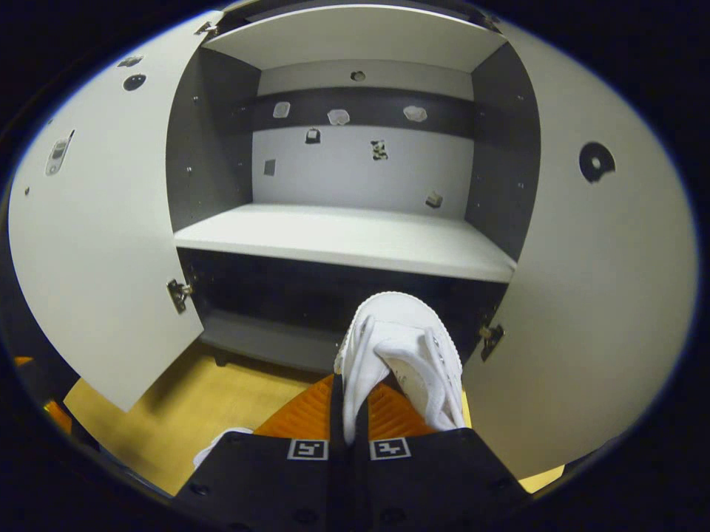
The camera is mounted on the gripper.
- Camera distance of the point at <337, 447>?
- The point at <337, 447> sits about 6.4 cm away.
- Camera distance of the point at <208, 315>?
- The point at <208, 315> sits about 38.9 cm away.
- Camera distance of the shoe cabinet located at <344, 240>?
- The shoe cabinet located at <344, 240> sits about 28.0 cm away.
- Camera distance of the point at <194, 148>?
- The point at <194, 148> sits about 27.2 cm away.
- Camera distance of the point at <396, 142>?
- The point at <396, 142> sits about 42.2 cm away.
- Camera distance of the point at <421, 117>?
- The point at <421, 117> sits about 38.6 cm away.
